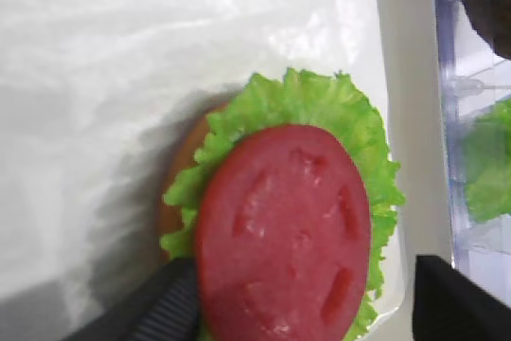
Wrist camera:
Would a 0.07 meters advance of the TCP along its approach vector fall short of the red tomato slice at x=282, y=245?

no

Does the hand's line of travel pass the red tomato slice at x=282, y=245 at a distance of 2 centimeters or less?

yes

